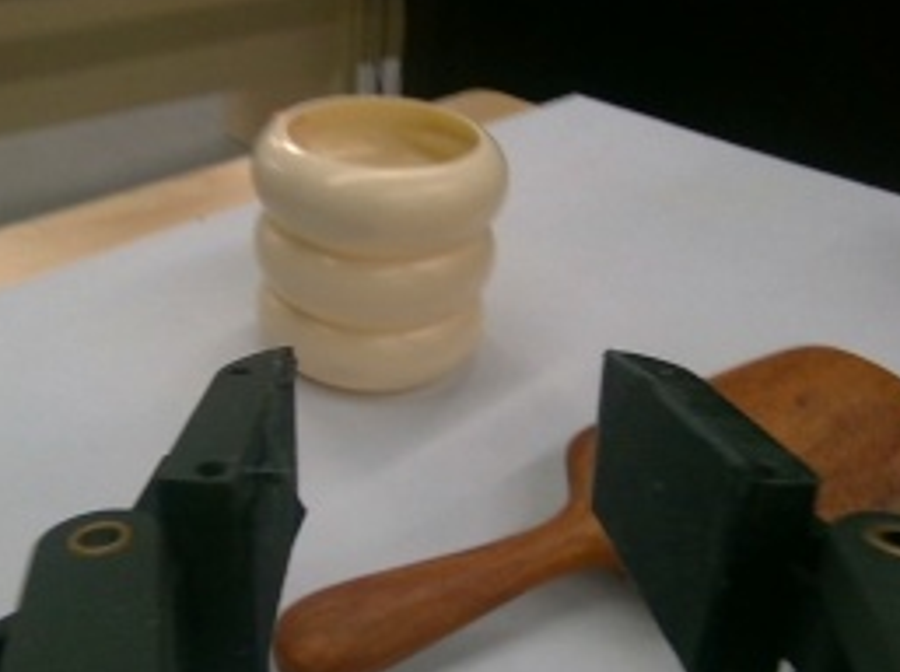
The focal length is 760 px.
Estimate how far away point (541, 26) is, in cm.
115.4
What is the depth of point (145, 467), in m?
0.291
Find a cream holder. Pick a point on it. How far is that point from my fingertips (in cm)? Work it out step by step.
Where the fingertips would meet: at (439, 413), depth ≈ 11.2 cm
Cream holder: at (341, 225), depth ≈ 28.0 cm
Forward = object depth - fingertip depth = 28.0 - 11.2 = 16.8 cm
Right of the fingertips ≈ -2.1 cm
Down from the fingertips ≈ -6.6 cm
Total distance = √(forward² + right² + down²) = √(16.8² + (-2.1)² + (-6.6)²) = 18.2 cm
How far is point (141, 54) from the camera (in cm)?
147.8
